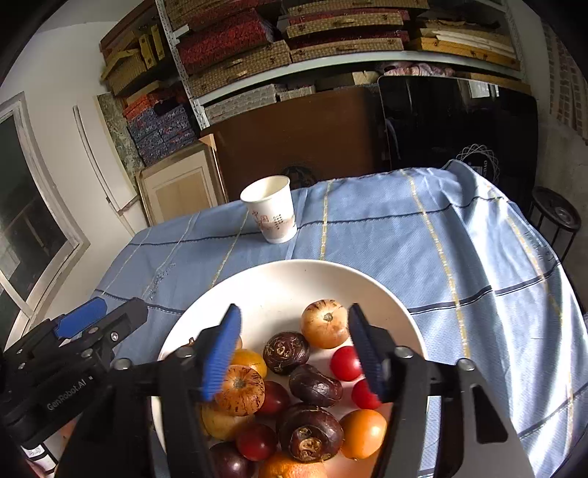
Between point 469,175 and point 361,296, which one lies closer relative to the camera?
point 361,296

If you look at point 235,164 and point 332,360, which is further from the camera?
point 235,164

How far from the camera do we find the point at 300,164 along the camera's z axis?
1.10 m

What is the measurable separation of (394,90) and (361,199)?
74.7cm

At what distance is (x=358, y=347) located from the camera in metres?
0.09

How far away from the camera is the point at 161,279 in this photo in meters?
0.36

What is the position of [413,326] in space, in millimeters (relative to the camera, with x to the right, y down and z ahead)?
(96, 61, 159)

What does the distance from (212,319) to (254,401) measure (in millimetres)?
134

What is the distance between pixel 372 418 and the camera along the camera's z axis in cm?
11.2

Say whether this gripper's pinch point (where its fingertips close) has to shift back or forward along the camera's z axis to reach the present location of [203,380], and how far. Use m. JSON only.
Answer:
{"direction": "back", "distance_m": 0.066}

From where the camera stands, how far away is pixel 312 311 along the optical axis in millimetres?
193

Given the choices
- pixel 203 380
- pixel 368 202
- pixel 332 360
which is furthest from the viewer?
pixel 368 202

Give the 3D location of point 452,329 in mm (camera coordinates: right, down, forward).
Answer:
(154, 77, 174)

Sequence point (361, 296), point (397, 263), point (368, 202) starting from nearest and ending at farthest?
point (361, 296)
point (397, 263)
point (368, 202)

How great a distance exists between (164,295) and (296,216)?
0.847 feet

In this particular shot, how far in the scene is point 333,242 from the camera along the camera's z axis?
315mm

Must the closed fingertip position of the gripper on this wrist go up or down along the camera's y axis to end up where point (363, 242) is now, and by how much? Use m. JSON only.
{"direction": "up", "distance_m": 0.048}

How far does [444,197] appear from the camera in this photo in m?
0.31

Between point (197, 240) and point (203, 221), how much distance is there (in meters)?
0.06

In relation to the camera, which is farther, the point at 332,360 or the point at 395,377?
the point at 332,360

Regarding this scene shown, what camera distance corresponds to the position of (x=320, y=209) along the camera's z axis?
0.37m

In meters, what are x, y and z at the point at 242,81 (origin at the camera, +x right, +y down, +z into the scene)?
(-0.259, -0.824, 0.856)

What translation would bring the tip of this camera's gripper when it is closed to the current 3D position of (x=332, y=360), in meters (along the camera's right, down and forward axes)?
(0.028, 0.050, 0.034)

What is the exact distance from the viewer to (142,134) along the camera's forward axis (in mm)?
1117

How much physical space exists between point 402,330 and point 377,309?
0.03m

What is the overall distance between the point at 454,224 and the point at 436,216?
3.8cm

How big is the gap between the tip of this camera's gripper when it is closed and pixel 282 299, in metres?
0.12
